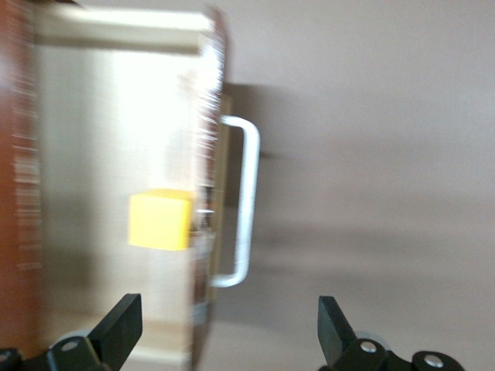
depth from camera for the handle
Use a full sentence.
The handle has a depth from the camera of 11.6 inches.
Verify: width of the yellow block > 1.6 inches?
Yes
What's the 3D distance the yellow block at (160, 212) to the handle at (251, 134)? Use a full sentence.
From the yellow block at (160, 212) to the handle at (251, 134) it is 4.5 inches.
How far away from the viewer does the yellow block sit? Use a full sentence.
The yellow block is at a depth of 10.8 inches.
